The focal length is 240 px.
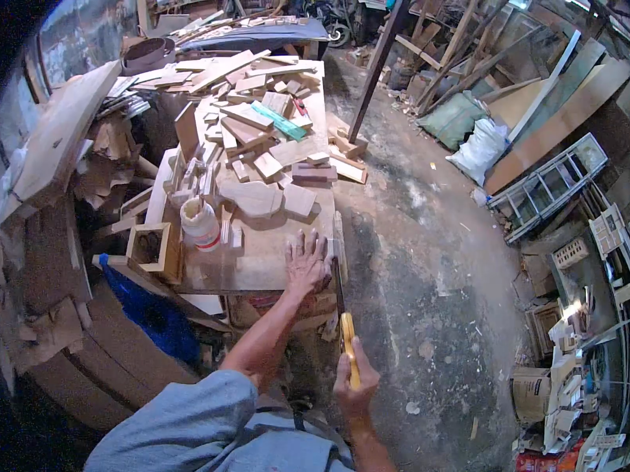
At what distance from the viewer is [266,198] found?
1.950 ft

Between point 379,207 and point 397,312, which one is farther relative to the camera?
point 379,207

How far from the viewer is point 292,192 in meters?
0.62

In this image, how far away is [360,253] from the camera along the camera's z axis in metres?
1.63

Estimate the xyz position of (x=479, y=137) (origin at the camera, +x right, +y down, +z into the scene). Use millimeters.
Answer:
(1584, -1008, 1833)

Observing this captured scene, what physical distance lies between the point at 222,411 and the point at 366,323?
1.31 m

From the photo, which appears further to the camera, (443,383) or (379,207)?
(379,207)

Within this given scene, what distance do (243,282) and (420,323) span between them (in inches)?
52.16

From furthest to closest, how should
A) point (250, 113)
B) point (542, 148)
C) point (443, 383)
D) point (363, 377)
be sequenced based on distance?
point (542, 148) → point (443, 383) → point (250, 113) → point (363, 377)

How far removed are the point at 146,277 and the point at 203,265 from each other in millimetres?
161

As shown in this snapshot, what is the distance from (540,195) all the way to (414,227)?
4.288ft

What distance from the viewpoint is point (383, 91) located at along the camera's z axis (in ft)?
8.50

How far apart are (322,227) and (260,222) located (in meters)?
0.16

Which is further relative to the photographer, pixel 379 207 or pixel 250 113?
pixel 379 207

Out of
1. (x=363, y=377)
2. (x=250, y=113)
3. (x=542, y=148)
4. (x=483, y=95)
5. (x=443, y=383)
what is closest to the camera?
(x=363, y=377)

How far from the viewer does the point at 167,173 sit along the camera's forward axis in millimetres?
529

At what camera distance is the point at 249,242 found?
1.933 feet

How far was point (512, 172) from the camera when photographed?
5.639 feet

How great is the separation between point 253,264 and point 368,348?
111.4 cm

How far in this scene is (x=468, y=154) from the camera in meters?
1.89

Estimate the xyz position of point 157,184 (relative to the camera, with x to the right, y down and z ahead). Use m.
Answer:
(-0.407, -0.133, 0.514)

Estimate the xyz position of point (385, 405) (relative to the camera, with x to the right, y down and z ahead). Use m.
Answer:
(0.413, 1.070, 1.199)

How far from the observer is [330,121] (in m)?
1.92
